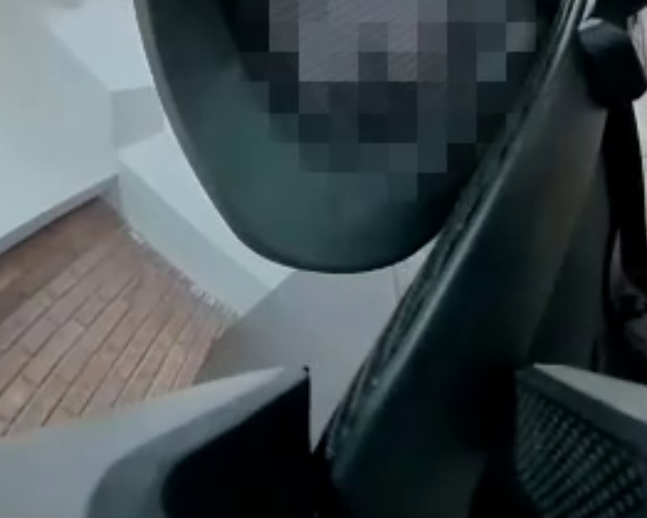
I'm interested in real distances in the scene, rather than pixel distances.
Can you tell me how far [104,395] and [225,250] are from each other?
65.6cm

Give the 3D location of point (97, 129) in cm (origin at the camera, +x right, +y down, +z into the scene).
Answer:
(-81.9, -42.0, 121.4)

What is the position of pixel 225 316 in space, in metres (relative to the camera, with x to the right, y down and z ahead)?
(-0.383, 0.231, 1.504)

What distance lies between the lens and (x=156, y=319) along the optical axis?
4.103ft

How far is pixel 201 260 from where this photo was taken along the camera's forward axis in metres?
1.45

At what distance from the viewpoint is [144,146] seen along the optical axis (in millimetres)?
1401

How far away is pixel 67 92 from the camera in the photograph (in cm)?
115.0

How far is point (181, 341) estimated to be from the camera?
1.27m

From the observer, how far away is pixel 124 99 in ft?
4.03

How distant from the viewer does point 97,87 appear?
1.13 metres

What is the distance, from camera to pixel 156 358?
115.6cm

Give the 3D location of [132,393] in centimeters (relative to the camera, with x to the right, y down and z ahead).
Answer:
(-53.3, 38.1, 102.2)

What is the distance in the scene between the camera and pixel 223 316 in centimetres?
149.5

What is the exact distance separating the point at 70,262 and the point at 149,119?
665 mm
